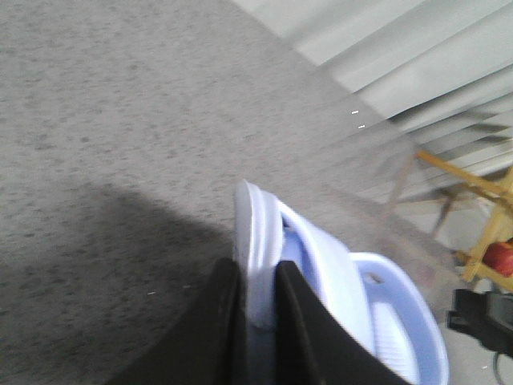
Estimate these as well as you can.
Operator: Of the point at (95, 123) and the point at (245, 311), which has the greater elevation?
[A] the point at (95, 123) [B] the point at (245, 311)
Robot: B
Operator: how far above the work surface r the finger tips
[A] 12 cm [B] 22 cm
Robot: A
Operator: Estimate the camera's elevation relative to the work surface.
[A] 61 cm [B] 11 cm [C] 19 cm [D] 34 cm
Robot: C
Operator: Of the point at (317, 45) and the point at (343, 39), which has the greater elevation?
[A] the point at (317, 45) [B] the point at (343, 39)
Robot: B
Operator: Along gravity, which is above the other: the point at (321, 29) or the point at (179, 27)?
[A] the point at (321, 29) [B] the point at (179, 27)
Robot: A
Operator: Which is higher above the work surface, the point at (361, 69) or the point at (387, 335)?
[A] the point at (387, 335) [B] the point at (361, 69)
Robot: A
